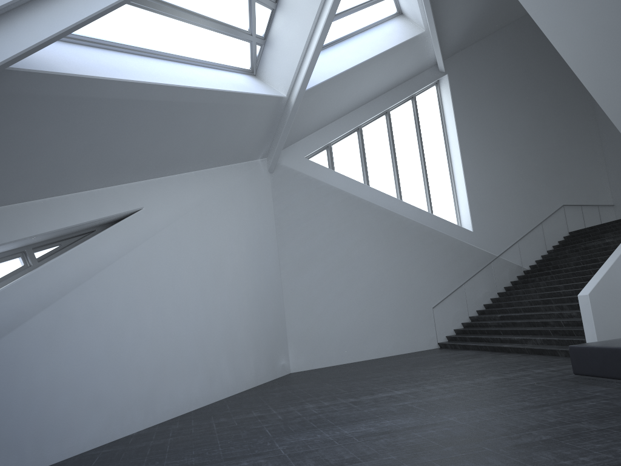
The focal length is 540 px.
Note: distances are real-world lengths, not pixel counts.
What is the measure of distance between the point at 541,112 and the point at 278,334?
14926 mm

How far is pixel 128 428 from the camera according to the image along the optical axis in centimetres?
808

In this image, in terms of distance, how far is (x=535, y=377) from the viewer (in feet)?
29.9

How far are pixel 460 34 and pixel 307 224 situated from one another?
9338mm

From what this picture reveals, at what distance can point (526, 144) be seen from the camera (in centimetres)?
2103

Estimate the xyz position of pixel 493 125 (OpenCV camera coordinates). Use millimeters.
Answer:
(6905, -4042, 20309)

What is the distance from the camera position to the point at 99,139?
7898 mm

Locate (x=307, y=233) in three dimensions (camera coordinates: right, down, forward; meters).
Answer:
(-0.10, 0.01, 15.53)

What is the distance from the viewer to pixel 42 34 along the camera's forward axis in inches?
213

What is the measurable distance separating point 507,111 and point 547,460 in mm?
18402

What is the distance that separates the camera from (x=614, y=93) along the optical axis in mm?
12458

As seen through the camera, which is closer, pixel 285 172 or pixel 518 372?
pixel 518 372

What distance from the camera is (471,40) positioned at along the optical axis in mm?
20205

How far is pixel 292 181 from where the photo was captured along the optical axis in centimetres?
1562

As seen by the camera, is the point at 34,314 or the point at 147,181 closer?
the point at 34,314

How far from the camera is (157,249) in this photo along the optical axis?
950 centimetres

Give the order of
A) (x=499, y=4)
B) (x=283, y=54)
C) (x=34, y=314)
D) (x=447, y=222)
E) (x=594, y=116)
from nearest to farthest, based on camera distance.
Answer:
1. (x=34, y=314)
2. (x=283, y=54)
3. (x=447, y=222)
4. (x=499, y=4)
5. (x=594, y=116)

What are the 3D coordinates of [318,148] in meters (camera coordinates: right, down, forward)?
(0.25, -2.58, 16.52)

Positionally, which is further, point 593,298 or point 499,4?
point 499,4

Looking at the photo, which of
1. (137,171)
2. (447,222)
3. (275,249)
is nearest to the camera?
(137,171)

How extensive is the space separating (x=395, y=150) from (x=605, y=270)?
341 inches

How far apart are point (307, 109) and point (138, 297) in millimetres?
8154

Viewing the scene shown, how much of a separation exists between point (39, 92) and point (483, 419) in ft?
21.5
